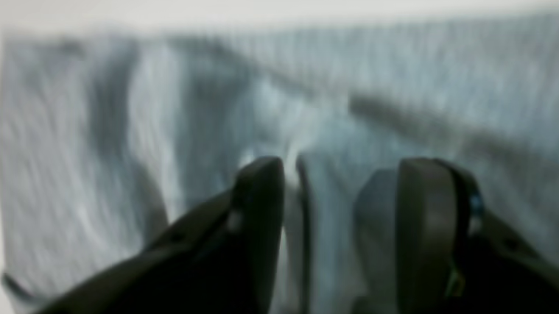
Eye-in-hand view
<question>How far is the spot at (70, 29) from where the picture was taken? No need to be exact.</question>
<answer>161 mm</answer>
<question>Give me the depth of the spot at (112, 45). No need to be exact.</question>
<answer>158 mm</answer>
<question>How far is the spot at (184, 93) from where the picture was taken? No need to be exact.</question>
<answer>152 mm</answer>
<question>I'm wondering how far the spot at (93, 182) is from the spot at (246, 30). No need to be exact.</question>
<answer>77 mm</answer>
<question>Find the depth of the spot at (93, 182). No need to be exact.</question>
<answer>157 mm</answer>
